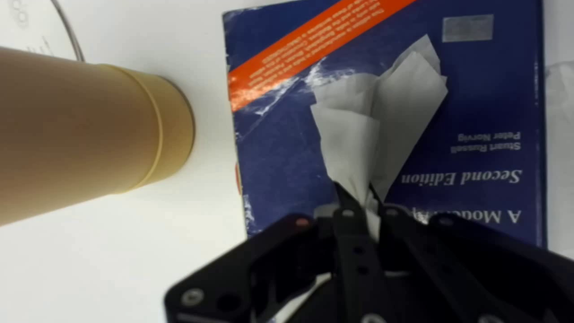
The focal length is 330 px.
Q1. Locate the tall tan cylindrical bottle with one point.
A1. 94,130

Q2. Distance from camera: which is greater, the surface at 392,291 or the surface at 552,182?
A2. the surface at 552,182

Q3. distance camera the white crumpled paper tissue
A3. 14.9 centimetres

